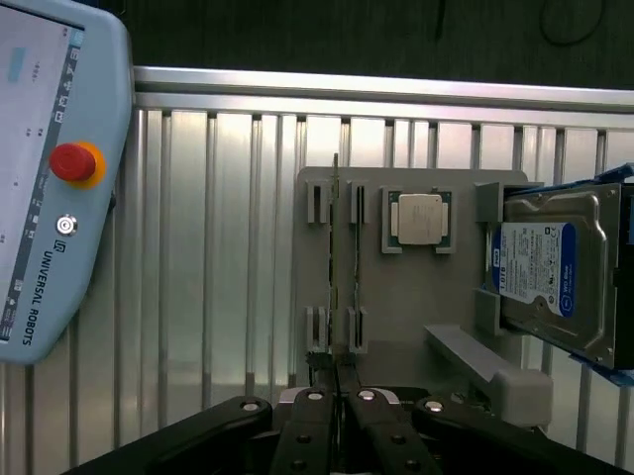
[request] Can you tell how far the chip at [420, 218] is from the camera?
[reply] 0.334 metres
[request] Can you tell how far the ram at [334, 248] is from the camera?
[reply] 0.344 metres
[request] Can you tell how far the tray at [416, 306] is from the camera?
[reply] 0.351 metres
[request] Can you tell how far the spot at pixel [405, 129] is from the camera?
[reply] 0.353 metres
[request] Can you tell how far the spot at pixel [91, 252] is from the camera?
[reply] 0.316 metres
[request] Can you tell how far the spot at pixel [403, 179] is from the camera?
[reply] 0.347 metres
